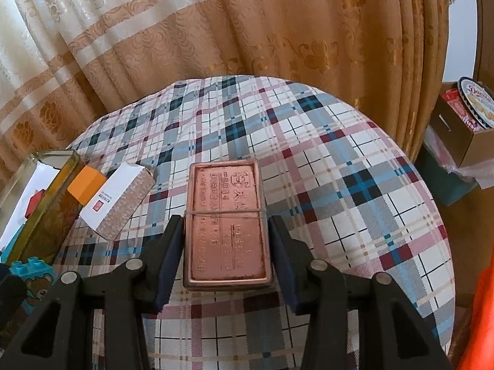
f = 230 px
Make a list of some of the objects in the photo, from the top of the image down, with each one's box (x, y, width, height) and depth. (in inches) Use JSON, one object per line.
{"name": "white cardboard box", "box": [80, 162, 74, 79], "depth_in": 6.9}
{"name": "orange block", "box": [68, 166, 39, 40], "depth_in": 7.9}
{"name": "red block", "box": [25, 189, 20, 30], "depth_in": 8.5}

